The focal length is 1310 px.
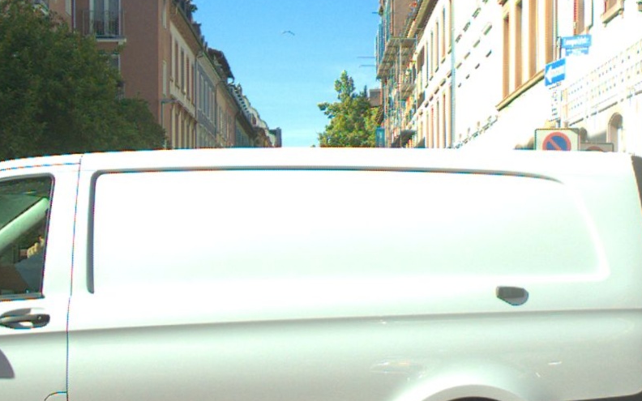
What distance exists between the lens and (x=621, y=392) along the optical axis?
576cm

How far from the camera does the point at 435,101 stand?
54342mm

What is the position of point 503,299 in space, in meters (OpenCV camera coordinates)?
(0.82, 0.42, 5.86)

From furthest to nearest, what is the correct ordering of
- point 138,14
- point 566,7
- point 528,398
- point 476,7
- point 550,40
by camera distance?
point 138,14 → point 476,7 → point 550,40 → point 566,7 → point 528,398

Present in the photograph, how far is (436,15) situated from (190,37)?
18.0m

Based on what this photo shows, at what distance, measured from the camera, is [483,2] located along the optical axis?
37848 mm

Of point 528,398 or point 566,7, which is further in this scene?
point 566,7

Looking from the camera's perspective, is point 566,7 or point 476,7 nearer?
point 566,7

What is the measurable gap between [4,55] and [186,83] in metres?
37.1

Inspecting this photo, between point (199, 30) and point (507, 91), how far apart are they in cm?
4031

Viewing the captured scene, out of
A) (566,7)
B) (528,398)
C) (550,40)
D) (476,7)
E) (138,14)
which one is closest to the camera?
(528,398)

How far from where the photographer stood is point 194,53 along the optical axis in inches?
2803

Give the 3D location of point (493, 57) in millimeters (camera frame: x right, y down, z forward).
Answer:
(4783, -3772, 36287)

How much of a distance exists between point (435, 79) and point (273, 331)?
4891cm

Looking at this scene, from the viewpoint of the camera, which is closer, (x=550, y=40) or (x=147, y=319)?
(x=147, y=319)

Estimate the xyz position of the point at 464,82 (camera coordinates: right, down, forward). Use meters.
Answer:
(4.78, -3.76, 43.43)

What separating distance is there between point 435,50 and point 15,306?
159 feet

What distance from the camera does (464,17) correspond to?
4320 cm

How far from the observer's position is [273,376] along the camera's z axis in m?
5.96

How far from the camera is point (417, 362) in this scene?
19.3 feet

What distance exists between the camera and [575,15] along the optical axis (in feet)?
80.2

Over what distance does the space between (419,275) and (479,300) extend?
0.98 ft

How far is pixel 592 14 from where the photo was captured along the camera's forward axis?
22.8 m
